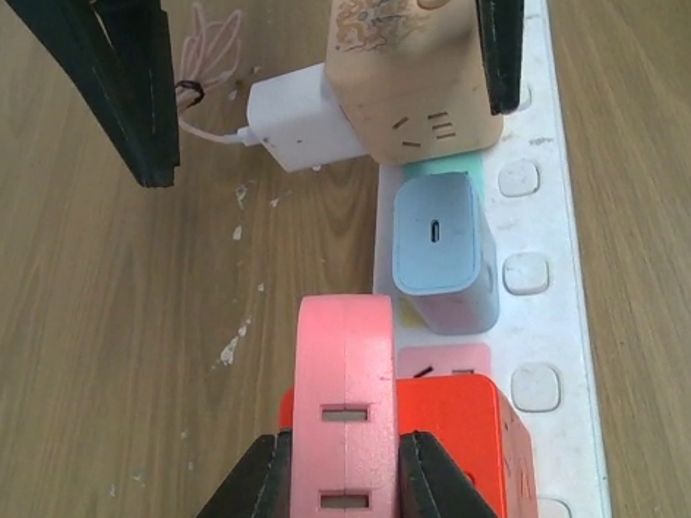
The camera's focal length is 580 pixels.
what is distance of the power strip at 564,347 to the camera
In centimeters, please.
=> Roughly 19.3 centimeters.
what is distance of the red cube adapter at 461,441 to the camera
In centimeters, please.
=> Roughly 13.2 centimeters.
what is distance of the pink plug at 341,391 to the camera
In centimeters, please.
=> Roughly 8.9 centimeters.
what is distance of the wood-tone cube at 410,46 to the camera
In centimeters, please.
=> Roughly 19.9 centimeters.
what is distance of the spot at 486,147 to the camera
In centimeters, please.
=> Roughly 24.0 centimeters.
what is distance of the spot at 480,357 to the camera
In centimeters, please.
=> Roughly 20.1 centimeters.
